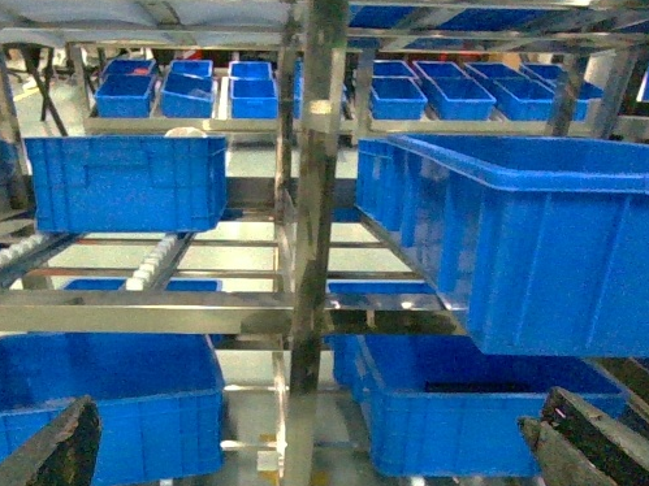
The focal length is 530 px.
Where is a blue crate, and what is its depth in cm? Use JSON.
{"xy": [102, 183], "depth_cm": 85.9}
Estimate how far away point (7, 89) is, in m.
1.081
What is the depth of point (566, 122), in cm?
123.4
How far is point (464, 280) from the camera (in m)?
0.540
